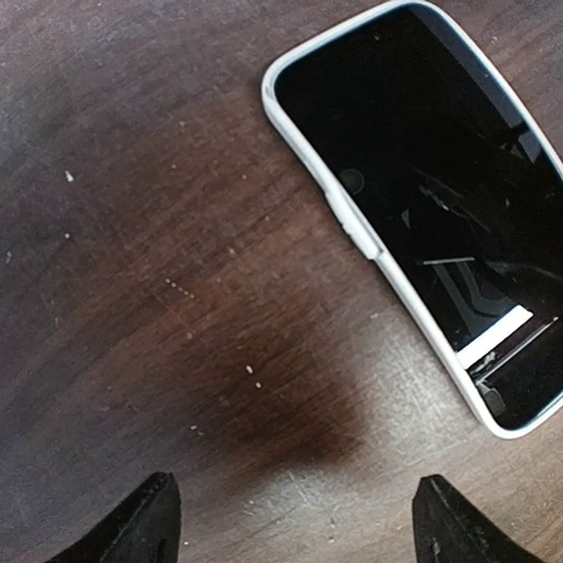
1. Holding the phone still, which way must the gripper be shifted, right or left as the camera sees it, to end up at the phone?
Right.
2. Does the right half of the photo contain less or more of the phone than the left half?
More.
